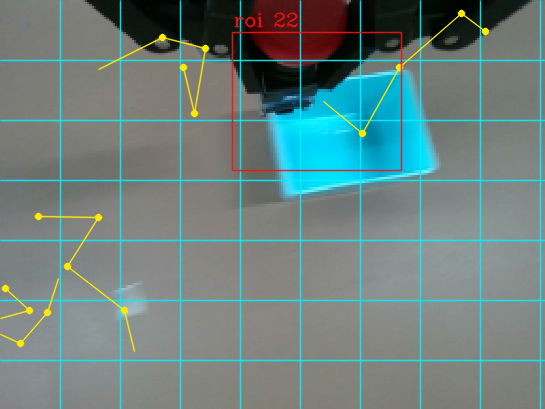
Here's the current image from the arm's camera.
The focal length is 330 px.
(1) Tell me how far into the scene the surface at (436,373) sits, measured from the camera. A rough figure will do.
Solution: 13 in, roughly.
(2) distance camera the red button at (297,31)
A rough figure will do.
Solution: Close to 5 in.
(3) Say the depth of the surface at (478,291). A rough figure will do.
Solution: It's roughly 14 in from the lens.
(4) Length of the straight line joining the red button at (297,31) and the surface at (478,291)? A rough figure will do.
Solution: Somewhere around 14 in.
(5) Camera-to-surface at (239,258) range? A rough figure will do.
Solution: 14 in.
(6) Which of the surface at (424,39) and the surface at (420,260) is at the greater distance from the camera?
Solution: My answer is the surface at (420,260).
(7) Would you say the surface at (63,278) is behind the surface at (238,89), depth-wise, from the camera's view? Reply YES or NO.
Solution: NO.
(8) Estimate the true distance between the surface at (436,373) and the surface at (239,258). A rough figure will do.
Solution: It's about 9 in.
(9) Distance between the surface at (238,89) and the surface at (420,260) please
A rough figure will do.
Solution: I get 11 in.
